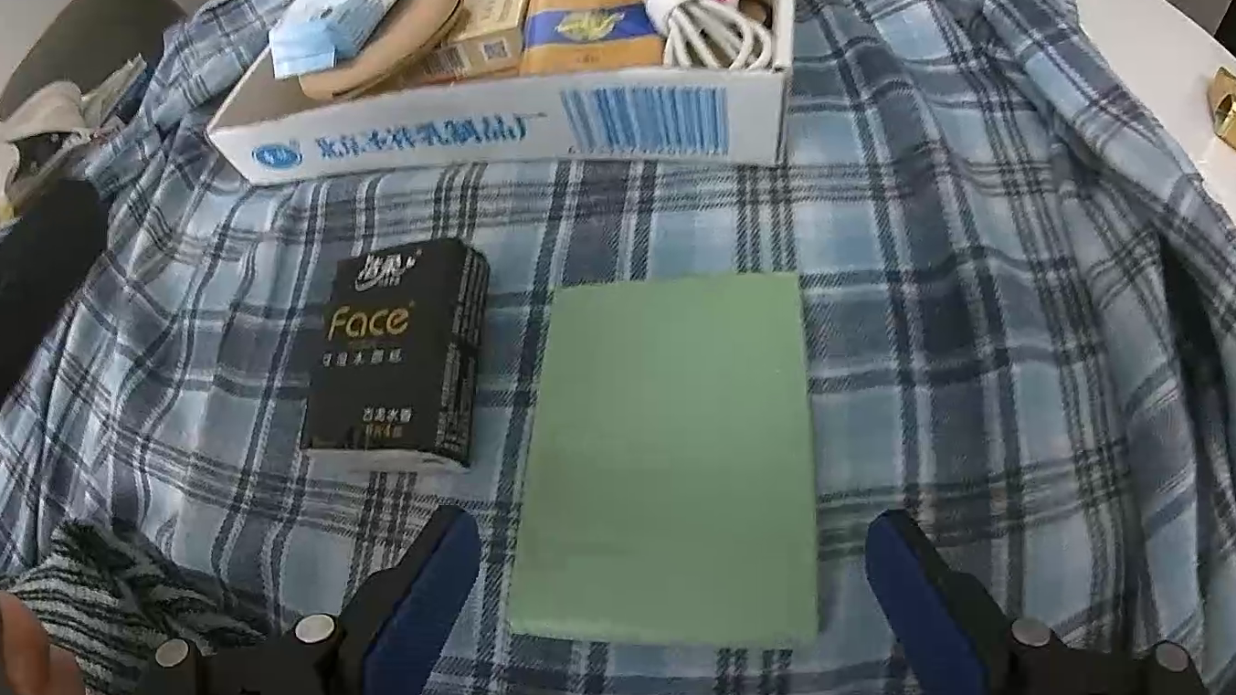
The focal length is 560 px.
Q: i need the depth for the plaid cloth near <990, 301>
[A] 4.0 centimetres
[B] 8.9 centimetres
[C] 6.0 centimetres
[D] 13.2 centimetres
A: D
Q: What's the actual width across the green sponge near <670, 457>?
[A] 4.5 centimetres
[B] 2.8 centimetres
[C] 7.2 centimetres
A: C
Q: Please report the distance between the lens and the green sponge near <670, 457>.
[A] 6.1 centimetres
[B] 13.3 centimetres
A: B
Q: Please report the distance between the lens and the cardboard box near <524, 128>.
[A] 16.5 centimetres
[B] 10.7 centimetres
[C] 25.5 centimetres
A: A
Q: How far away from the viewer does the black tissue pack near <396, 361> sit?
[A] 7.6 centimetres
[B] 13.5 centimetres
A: B
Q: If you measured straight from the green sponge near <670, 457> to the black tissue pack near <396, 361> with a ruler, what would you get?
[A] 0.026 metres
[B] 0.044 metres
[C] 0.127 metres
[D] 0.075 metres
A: D
